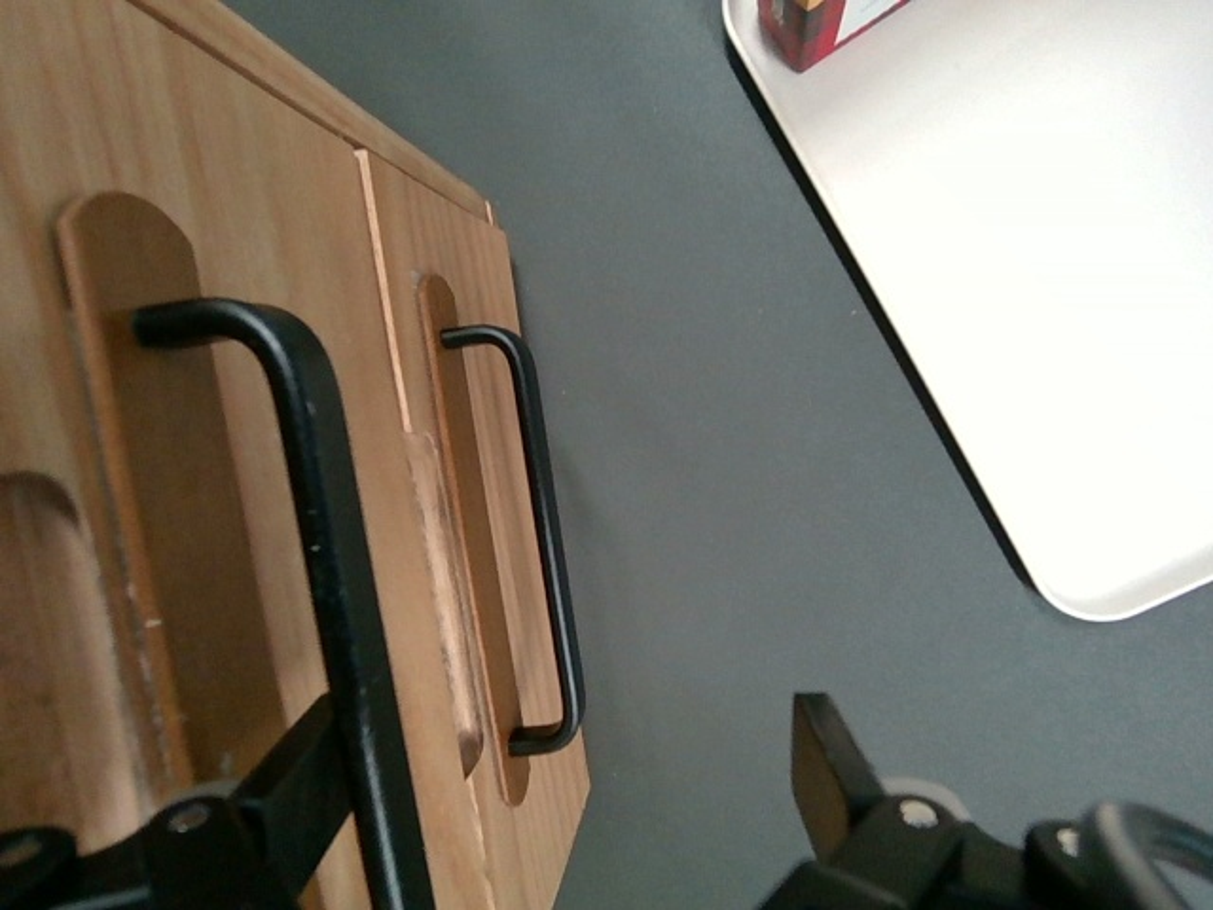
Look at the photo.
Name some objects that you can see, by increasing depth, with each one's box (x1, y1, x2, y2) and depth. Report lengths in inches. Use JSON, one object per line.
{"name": "wooden cabinet", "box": [0, 0, 588, 908], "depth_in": 5.0}
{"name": "white tray", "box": [724, 0, 1213, 620], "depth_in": 13.9}

